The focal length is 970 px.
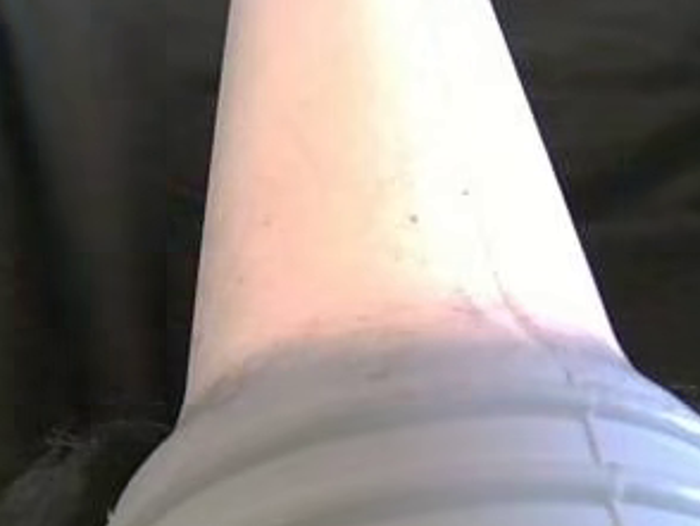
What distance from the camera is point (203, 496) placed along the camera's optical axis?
59mm

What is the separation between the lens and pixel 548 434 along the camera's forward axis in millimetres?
59

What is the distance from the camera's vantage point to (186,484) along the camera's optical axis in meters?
0.060

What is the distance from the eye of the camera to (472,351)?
0.067m

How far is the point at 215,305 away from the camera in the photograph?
0.277ft

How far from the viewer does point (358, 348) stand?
0.069 m

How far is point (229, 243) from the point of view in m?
0.089

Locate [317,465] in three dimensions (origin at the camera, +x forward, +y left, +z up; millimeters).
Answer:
(58, 2, -12)

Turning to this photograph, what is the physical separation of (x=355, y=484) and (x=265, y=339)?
21mm

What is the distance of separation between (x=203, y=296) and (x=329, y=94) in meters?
0.025

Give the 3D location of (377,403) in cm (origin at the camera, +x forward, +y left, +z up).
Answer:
(6.0, -0.2, -0.9)

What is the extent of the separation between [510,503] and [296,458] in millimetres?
13

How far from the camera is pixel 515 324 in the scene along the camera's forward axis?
0.073m

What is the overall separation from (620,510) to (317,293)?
0.030m

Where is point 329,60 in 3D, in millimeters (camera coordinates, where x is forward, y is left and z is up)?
(106, 2, 22)

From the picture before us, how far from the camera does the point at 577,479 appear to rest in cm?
5.7
